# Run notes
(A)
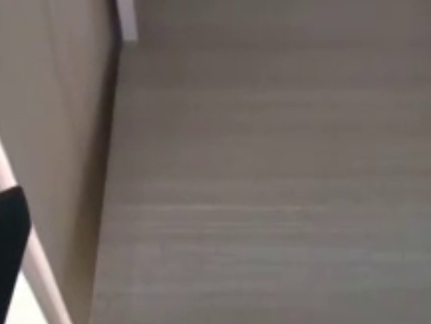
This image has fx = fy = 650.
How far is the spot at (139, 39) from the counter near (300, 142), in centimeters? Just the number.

19.5

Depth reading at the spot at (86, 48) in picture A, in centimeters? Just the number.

55.1

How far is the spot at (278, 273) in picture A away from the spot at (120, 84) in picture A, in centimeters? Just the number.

23.8

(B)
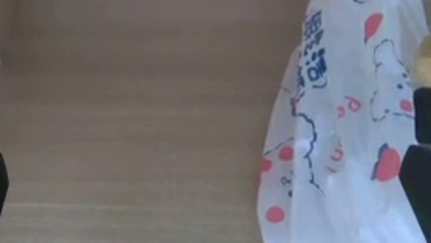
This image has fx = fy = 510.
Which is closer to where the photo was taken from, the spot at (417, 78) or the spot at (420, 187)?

spot at (420, 187)

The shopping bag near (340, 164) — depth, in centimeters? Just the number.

44.3

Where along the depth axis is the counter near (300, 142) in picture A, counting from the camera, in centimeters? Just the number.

57.5

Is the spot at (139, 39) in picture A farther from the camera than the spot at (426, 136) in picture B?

yes

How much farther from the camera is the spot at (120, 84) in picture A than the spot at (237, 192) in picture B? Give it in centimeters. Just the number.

9.3

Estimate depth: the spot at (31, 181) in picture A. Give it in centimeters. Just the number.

41.1

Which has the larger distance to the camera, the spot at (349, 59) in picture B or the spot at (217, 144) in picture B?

spot at (217, 144) in picture B

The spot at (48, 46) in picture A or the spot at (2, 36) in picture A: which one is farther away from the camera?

spot at (48, 46) in picture A

